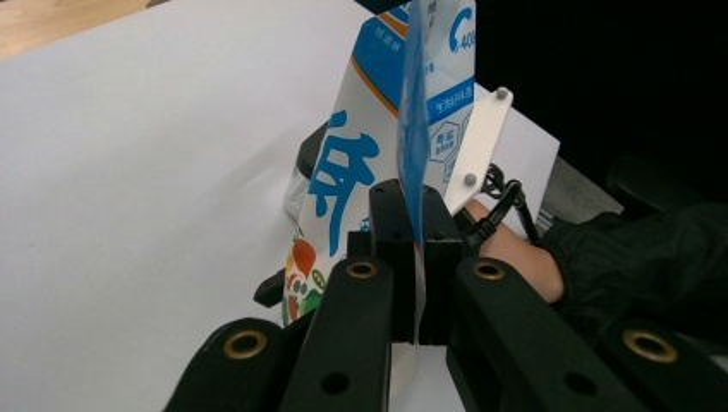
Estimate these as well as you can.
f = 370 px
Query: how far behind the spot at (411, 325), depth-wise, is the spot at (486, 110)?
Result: 9.7 cm.
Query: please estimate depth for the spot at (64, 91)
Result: 32.7 cm.
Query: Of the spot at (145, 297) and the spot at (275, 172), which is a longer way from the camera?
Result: The spot at (275, 172).
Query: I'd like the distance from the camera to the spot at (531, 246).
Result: 28.4 cm.
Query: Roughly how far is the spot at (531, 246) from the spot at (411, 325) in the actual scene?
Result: 23.0 cm.
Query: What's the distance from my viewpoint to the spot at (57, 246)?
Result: 26.1 cm.
